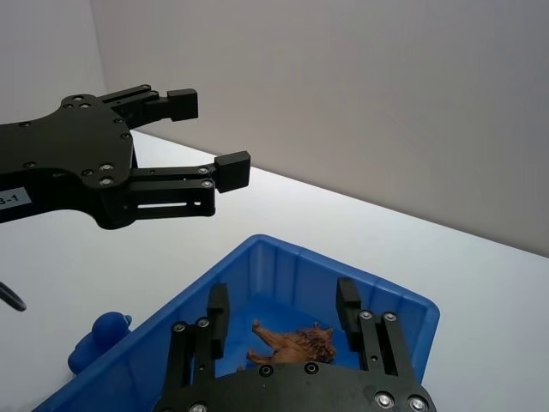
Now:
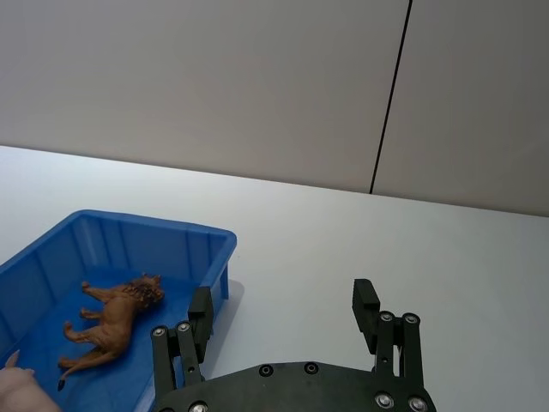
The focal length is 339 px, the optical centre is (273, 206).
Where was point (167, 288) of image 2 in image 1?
[334, 343]
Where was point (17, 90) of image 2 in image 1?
[202, 96]
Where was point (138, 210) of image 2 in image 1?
[298, 234]
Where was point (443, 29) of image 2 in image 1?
out of view
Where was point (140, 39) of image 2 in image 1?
[330, 54]
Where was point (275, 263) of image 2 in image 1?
[462, 343]
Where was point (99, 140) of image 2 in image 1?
[262, 150]
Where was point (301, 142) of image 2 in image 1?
[498, 188]
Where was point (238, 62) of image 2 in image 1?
[439, 86]
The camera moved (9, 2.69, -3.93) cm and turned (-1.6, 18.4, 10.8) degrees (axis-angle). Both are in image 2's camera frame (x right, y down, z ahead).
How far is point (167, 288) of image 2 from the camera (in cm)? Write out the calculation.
In image 1: (334, 343)
Lens distortion: small
Without the rotation = (334, 343) rotated by (1.6, -18.4, -10.8) degrees = (248, 327)
Parallax in x = 248 - 167 = 81 px
Pixels from centre = 248 - 273 = -25 px
Depth = (focal length * move right - pixels from centre * move ahead) / parallax = (339 * 9 - (-25) * (-3.93)) / 81 = (3051 - 98.25) / 81 = 2952.75 / 81 = 36.5 cm
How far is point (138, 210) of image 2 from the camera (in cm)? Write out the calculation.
In image 1: (298, 234)
Lens distortion: small
Without the rotation = (298, 234) rotated by (1.6, -18.4, -10.8) degrees = (192, 230)
Parallax in x = 192 - 138 = 54 px
Pixels from centre = 192 - 273 = -81 px
Depth = (focal length * move right - pixels from centre * move ahead) / parallax = (339 * 9 - (-81) * (-3.93)) / 54 = (3051 - 318.33) / 54 = 2732.67 / 54 = 50.6 cm
